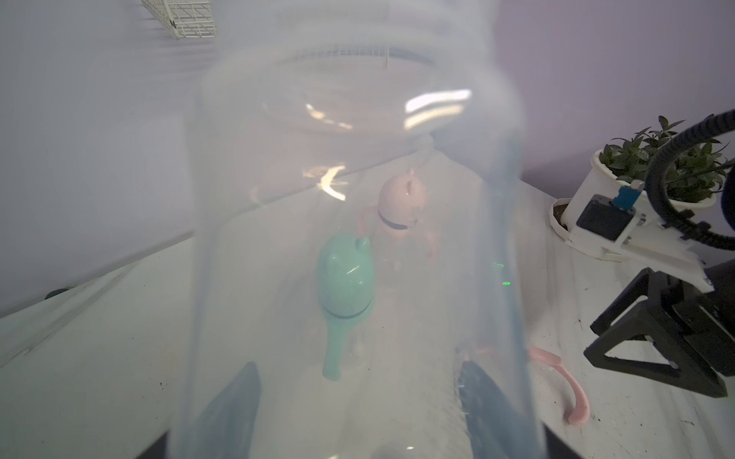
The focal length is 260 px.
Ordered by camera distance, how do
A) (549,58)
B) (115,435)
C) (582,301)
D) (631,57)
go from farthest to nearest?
1. (549,58)
2. (631,57)
3. (582,301)
4. (115,435)

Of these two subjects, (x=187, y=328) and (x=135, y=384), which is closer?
(x=135, y=384)

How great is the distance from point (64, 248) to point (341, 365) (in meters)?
0.454

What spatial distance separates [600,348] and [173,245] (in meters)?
0.604

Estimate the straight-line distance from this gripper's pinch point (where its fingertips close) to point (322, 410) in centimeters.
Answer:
32.1

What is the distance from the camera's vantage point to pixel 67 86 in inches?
12.22

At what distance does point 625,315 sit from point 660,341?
0.028 meters

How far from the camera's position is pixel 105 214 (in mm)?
402

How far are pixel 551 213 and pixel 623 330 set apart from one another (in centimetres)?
41.1

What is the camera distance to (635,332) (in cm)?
21.3

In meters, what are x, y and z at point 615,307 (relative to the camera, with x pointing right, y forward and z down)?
(0.261, 0.265, 0.079)

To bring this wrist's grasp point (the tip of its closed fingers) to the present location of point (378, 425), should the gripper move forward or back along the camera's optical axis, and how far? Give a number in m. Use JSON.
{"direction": "back", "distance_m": 0.031}

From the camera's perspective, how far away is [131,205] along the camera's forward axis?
0.420 m

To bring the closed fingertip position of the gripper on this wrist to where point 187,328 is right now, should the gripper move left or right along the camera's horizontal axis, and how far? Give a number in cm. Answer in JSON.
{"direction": "left", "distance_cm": 24.6}

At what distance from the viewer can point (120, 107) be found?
350mm

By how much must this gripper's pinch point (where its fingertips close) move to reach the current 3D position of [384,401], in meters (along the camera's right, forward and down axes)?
(0.030, 0.252, 0.170)

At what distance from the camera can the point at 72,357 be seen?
33.0 cm

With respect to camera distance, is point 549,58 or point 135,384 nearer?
point 135,384

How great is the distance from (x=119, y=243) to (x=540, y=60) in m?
0.926

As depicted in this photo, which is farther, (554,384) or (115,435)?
(554,384)

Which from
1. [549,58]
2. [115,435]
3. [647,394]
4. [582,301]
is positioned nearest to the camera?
[115,435]

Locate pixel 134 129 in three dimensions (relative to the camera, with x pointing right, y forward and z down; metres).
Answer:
(-0.326, 0.372, -0.130)

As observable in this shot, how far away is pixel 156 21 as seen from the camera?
329 mm

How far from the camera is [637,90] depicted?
1.667 ft

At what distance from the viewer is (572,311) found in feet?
1.373

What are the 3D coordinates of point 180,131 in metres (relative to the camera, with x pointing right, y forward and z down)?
(-0.287, 0.410, -0.140)

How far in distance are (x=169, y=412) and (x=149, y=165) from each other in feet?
1.084
